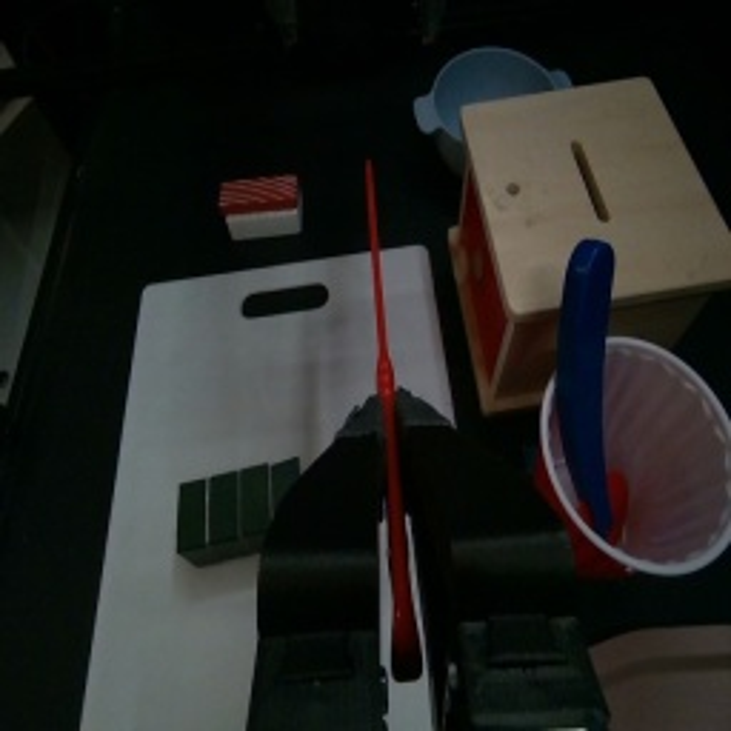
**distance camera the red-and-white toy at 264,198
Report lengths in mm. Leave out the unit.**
417

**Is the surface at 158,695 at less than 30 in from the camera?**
Yes

